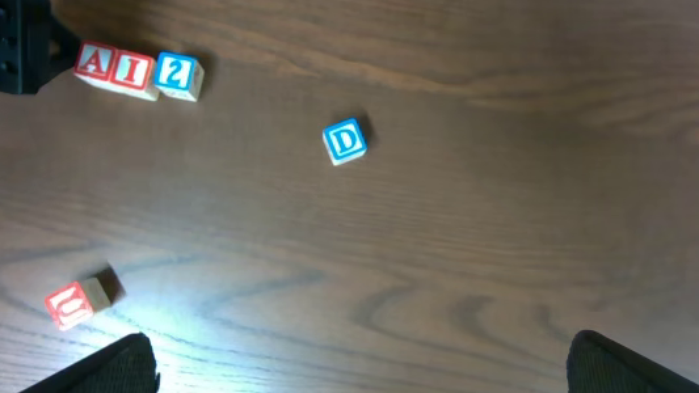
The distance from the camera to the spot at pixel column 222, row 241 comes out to 381 mm.
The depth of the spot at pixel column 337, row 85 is 400 mm.
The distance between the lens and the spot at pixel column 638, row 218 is 411 mm.
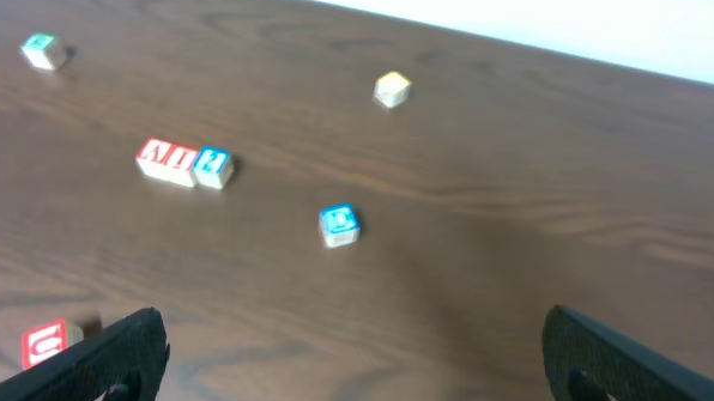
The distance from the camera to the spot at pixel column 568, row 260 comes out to 428 mm.
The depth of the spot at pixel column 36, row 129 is 439 mm.
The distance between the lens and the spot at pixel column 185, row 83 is 502 mm.
